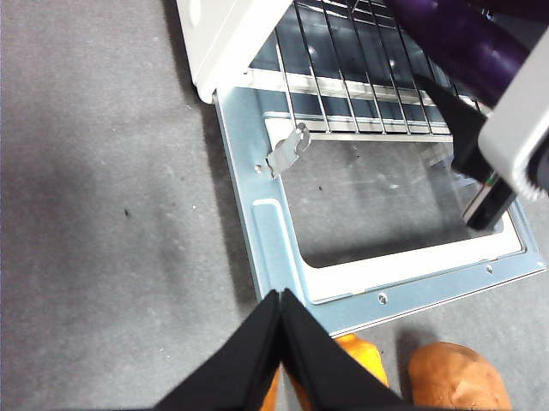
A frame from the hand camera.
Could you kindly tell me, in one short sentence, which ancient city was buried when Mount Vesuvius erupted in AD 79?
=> The Roman city of Pompeii was buried by that eruption, as was nearby Herculaneum.
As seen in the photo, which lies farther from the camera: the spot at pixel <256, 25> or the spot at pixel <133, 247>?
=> the spot at pixel <133, 247>
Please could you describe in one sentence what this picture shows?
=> A close view from above shows a pale blue and white toaster oven with its glass door open on a grey surface, with a shiny purple object near its wire rack, orange objects in front and dark gripper parts at the edges.
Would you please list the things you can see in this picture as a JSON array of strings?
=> ["toaster oven with a pale blue and white open door", "metal wire rack", "shiny dark purple object", "orange-yellow object", "rounded orange-brown object", "black and white gripper parts", "grey surface"]
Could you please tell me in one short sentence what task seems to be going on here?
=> A gripper seems to be moving a dark purple object over a toaster oven with its door open.
